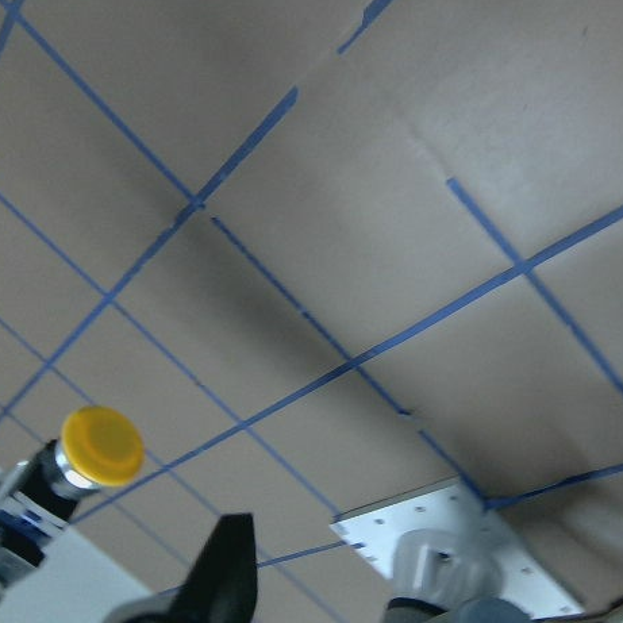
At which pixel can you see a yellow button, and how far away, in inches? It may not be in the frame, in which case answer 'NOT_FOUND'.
103,445, 14.3 inches

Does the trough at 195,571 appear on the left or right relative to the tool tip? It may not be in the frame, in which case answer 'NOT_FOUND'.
NOT_FOUND

